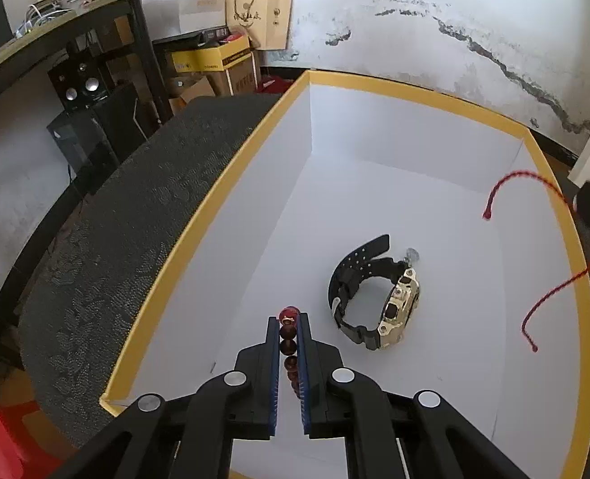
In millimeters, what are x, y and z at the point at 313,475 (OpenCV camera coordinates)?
(15, 159, 136)

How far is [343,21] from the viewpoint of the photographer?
1.09 metres

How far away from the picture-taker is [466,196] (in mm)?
275

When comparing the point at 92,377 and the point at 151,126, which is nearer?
the point at 92,377

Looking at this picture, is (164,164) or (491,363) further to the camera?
(164,164)

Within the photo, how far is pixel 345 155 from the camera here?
1.027ft

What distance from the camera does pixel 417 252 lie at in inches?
9.29

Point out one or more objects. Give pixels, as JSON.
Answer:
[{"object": "dark red bead bracelet", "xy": [288, 346]}]

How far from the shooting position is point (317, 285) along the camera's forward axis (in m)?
0.22

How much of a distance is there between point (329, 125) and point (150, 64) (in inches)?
27.97

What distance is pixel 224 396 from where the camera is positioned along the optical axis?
0.07 meters

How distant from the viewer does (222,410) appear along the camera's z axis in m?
0.06

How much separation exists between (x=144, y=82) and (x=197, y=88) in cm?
23.6

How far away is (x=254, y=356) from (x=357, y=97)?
10.04 inches

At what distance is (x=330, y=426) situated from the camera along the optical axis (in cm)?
6.4

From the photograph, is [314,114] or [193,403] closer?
[193,403]

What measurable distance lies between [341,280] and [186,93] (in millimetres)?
1015

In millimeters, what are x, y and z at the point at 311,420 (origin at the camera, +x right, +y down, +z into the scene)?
(5, 50, 64)
